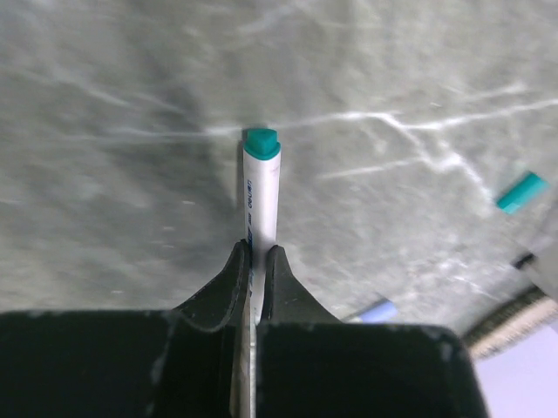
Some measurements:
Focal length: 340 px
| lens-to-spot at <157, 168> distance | 4.6 inches |
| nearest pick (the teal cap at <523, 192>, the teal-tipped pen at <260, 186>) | the teal-tipped pen |
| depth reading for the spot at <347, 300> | 10.2 inches |
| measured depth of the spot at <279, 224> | 6.5 inches |
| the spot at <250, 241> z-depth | 5.6 inches |
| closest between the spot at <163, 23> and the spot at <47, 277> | the spot at <163, 23> |
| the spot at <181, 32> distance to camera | 3.6 inches |
